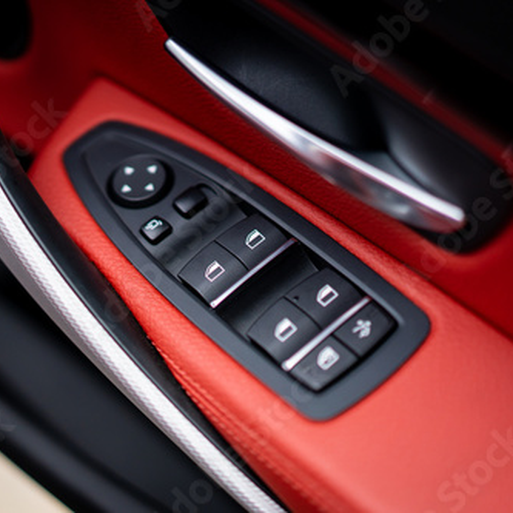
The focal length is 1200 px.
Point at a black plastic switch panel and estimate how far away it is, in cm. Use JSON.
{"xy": [236, 247], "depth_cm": 52.1}
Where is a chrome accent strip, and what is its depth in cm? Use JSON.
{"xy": [333, 156], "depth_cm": 50.0}
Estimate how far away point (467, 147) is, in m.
0.469
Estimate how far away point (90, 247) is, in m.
0.543
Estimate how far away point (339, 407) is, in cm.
48.7
